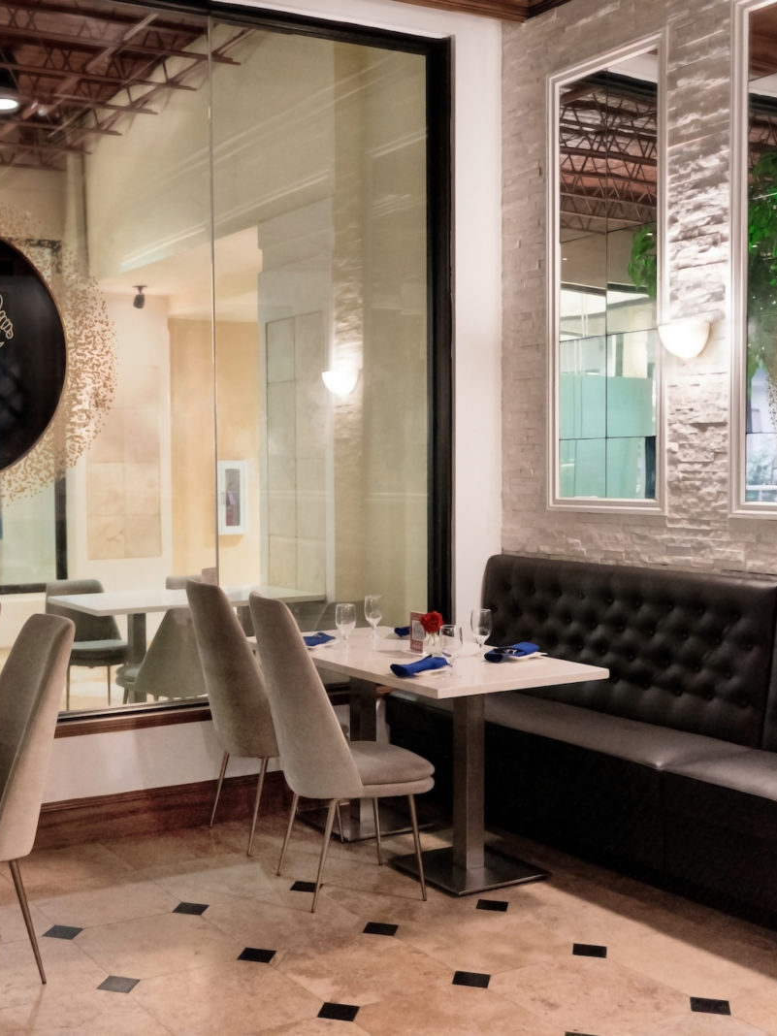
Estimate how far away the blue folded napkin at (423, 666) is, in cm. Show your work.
Edges: (392, 672), (448, 659)
Actual size ≈ 18.7 cm
Size in pixels = √((448 - 392)² + (672 - 659)²) = 57 px
Focal length ≈ 1190 px
Distance = focal length × actual size / size in pixels = 1190 × 18.7 / 57 = 390.4 cm
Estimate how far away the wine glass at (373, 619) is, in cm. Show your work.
Edges: (373, 594), (375, 644)
Actual size ≈ 19.2 cm
Size in pixels = √((375 - 373)² + (644 - 594)²) = 50 px
Distance = focal length × actual size / size in pixels = 1190 × 19.2 / 50 = 457.0 cm
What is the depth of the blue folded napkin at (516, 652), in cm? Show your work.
Edges: (484, 658), (539, 647)
Actual size ≈ 19.5 cm
Size in pixels = √((539 - 484)² + (658 - 647)²) = 56 px
Distance = focal length × actual size / size in pixels = 1190 × 19.5 / 56 = 414.4 cm
